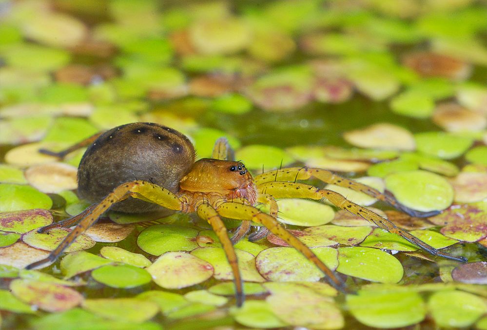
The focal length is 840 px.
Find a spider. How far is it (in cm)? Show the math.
Location: (202, 189)
Endpoints: (44, 151), (462, 260)
Span in the image = √((462 - 44)² + (260 - 151)²) = 432 px
True span ≈ 4.6 cm
Distance = focal length · true span / span in the image = 840 · 4.6 / 432 = 8.9 cm
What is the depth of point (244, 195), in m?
0.092
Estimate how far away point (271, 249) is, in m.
0.087
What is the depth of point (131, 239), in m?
0.089
